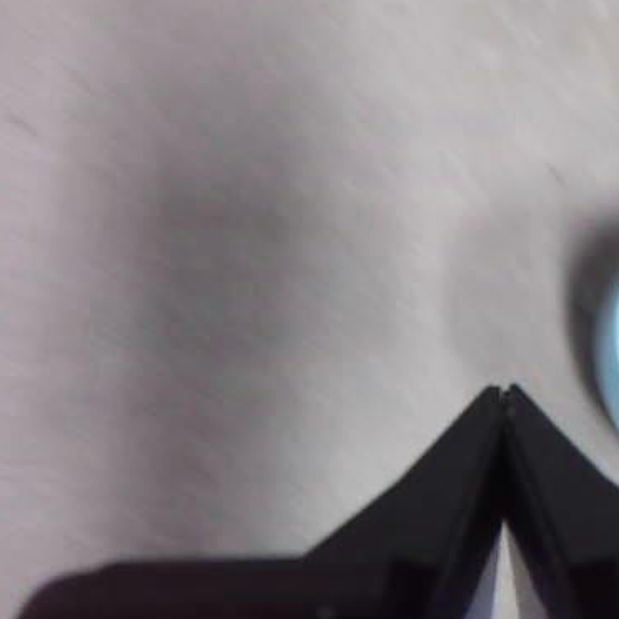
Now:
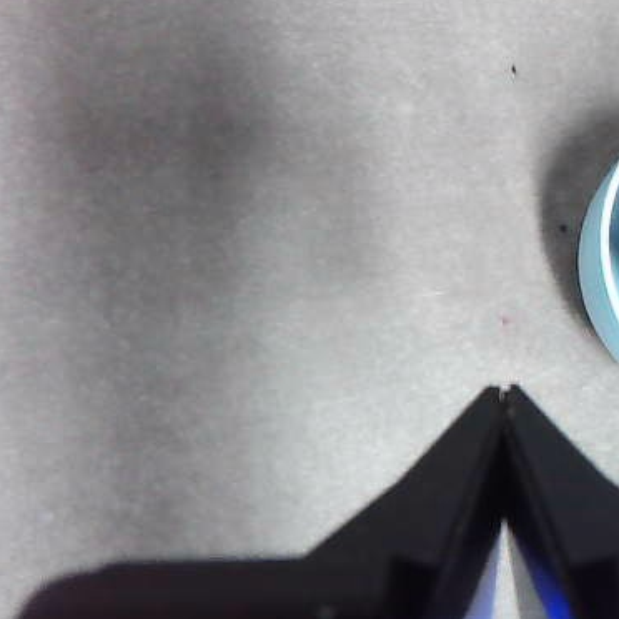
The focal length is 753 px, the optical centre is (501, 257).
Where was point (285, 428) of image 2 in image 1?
[311, 471]
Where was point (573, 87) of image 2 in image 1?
[602, 190]
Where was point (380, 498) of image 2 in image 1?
on the gripper
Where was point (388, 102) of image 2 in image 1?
[436, 189]
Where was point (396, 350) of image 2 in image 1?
[419, 410]
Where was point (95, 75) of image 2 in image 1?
[191, 147]
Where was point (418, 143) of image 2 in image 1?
[458, 227]
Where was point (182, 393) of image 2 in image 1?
[225, 428]
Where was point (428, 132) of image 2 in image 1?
[468, 218]
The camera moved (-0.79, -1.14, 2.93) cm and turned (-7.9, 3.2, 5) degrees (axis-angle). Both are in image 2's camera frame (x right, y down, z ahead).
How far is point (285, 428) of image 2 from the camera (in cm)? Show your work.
Match in image 1: (311, 471)
Lens distortion: small
With the camera's turn undone = (311, 471) rotated by (7.9, -3.2, -5) degrees = (287, 382)
Parallax in y = 382 - 428 = -46 px
Pixels from centre = 382 - 257 = 125 px
Depth = (focal length × move down - pixels from centre × move ahead) / parallax = (753 × (-1.14) - 125 × 2.93) / (-46) = (-858.42 - 366.25) / (-46) = -1224.67 / (-46) = 26.6 cm
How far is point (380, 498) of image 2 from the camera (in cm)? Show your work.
Match in image 1: it moves with the camera, so can't triangulate
Depth ≈ 9.1 cm
